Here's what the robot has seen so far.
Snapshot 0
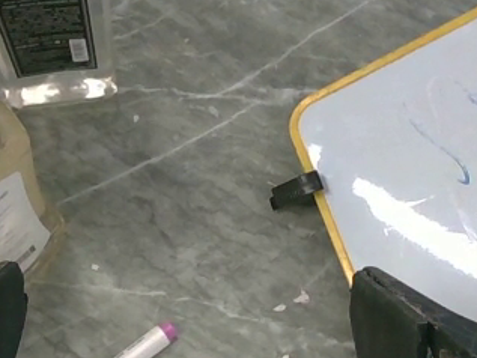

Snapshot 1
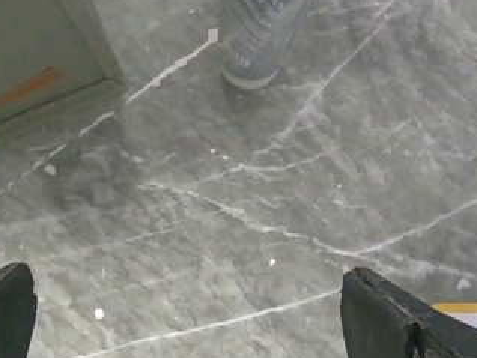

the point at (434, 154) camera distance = 45.3 centimeters
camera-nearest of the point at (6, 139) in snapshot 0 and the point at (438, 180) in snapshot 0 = the point at (6, 139) in snapshot 0
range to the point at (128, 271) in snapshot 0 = 36.6 centimeters
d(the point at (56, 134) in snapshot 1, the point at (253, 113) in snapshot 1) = 14.9 centimeters
